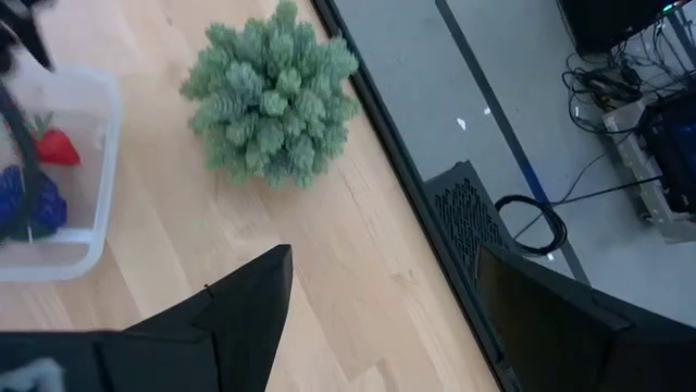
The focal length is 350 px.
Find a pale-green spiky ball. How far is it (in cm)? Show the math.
Position in the image: (266, 76)
Edge pixels: (234, 180), (305, 22)
Span in pixels = √((305 − 234)² + (180 − 22)²) = 173 px
Real span ≈ 14.3 cm
Depth = focal length × real span / span in pixels = 350 × 14.3 / 173 = 28.9 cm
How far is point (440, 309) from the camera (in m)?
0.41
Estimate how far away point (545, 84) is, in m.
1.83
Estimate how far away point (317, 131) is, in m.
0.29
